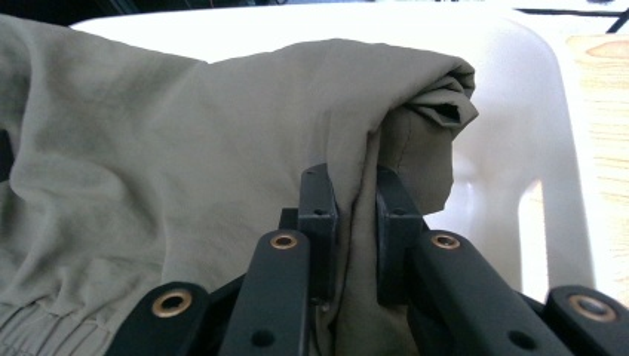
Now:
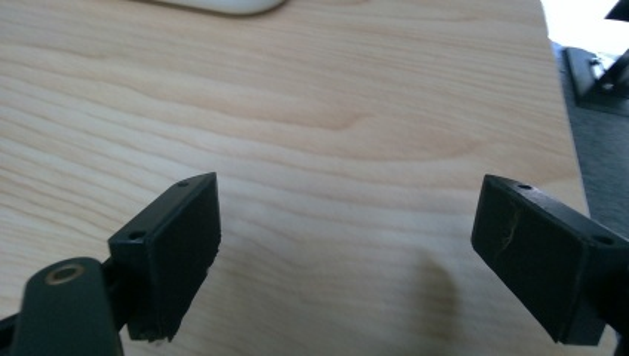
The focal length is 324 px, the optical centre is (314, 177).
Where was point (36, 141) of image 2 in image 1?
out of view
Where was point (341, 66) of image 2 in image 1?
out of view
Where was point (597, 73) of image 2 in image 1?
out of view
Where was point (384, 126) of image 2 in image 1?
out of view
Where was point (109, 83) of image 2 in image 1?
out of view
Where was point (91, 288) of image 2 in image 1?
on the gripper
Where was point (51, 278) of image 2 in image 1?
on the gripper
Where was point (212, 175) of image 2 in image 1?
on the gripper
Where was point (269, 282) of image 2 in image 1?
out of view
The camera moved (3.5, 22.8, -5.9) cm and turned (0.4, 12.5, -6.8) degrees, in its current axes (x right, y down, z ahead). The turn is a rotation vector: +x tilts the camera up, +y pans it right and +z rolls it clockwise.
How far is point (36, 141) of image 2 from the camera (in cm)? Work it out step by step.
Same point in image 1: out of view, so can't triangulate
Depth by eye ≈ 13.4 cm
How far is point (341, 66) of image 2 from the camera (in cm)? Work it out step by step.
Same point in image 1: out of view, so can't triangulate
Depth by eye ≈ 16.4 cm
